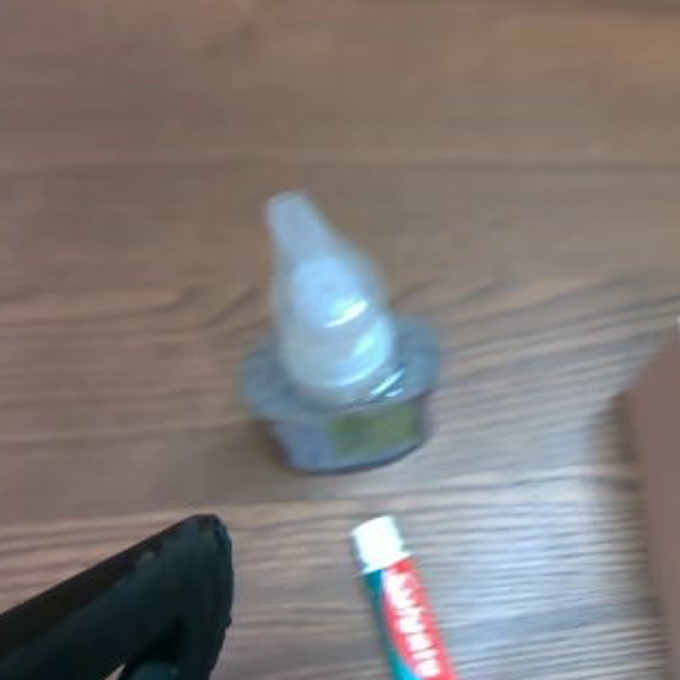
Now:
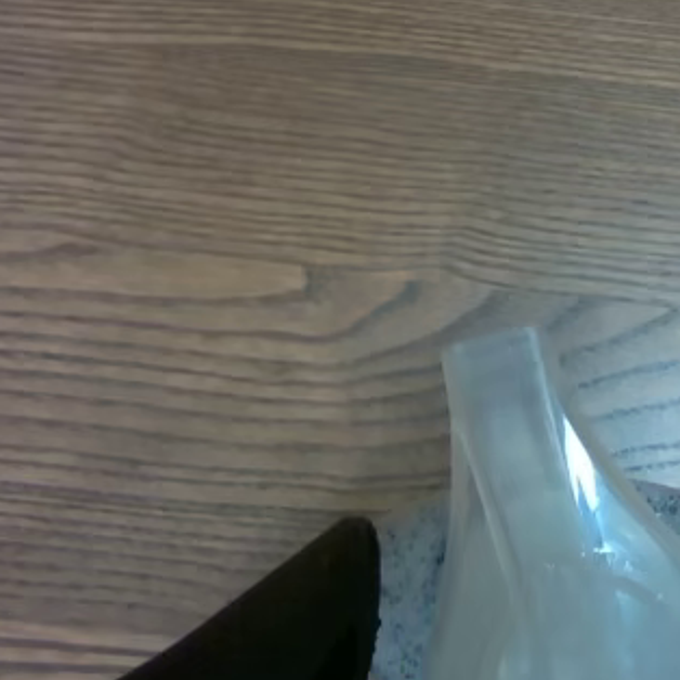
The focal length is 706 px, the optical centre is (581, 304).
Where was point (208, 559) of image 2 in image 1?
[133, 468]
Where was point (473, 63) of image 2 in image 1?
[274, 158]
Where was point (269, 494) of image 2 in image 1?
[170, 424]
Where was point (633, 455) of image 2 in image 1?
hidden
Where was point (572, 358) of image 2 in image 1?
hidden
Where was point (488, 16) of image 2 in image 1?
[280, 129]
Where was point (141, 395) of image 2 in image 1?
[71, 379]
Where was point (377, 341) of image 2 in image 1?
[231, 325]
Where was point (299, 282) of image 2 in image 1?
[173, 297]
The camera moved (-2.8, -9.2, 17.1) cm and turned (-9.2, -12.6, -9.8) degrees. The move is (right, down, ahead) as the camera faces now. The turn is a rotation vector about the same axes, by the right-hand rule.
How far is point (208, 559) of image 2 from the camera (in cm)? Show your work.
Match in image 1: (133, 468)
Lens distortion: small
Without the rotation = (133, 468) rotated by (9.2, 12.6, 9.8) degrees = (322, 285)
Shift in y = 285 - 559 = -274 px
Pixels from centre = 285 - 304 = -19 px
Depth = (focal length * move down - pixels from centre * move ahead) / shift = (706 * (-9.2) - (-19) * 17.1) / (-274) = (-6495.2 - (-324.9)) / (-274) = -6170.3 / (-274) = 22.5 cm
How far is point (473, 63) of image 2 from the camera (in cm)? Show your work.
Match in image 1: (274, 158)
Lens distortion: small
Without the rotation = (274, 158) rotated by (9.2, 12.6, 9.8) degrees = (472, 11)
Shift in y = 11 - 63 = -52 px
Pixels from centre = 11 - 304 = -293 px
Depth = (focal length * move down - pixels from centre * move ahead) / shift = (706 * (-9.2) - (-293) * 17.1) / (-52) = (-6495.2 - (-5010.3)) / (-52) = -1484.9 / (-52) = 28.6 cm
